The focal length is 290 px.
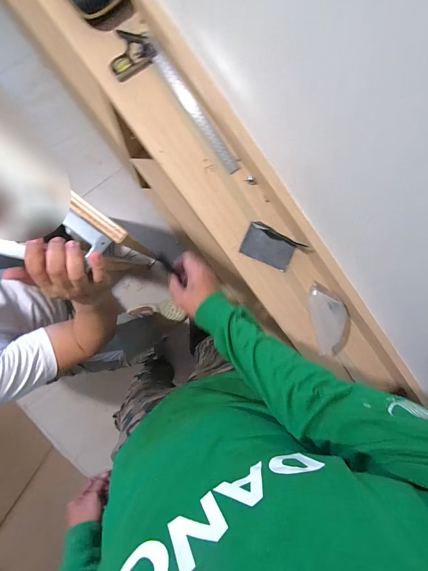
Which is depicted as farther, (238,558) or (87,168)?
(87,168)

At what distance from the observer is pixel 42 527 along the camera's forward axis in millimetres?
1036

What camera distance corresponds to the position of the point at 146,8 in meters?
0.53

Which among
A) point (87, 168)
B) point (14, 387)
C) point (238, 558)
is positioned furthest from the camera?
point (87, 168)

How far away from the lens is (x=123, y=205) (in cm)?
135.3

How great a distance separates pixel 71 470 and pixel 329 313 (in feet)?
4.66

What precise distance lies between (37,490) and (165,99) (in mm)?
1422

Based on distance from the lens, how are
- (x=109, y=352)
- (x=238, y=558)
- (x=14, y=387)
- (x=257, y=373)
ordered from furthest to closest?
1. (x=109, y=352)
2. (x=14, y=387)
3. (x=257, y=373)
4. (x=238, y=558)

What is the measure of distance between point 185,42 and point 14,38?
4.861 feet

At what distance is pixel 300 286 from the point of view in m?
0.63

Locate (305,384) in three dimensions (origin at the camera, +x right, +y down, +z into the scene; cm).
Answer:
(12.3, 13.4, 39.0)

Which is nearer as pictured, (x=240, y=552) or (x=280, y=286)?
(x=240, y=552)

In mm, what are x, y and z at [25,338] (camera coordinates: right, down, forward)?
(-412, 115, 630)

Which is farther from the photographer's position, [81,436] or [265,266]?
[81,436]

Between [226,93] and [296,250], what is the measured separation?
334mm

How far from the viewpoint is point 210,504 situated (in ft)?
0.80

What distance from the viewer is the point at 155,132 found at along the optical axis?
1.901 ft

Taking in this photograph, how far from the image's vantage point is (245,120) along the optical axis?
54.8 cm

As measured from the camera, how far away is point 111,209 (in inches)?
53.65

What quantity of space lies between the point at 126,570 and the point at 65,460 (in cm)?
142.5

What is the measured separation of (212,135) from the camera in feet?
1.92

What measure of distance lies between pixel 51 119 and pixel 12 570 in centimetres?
162.9

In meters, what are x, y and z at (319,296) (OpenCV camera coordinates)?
(0.195, 0.020, 0.532)
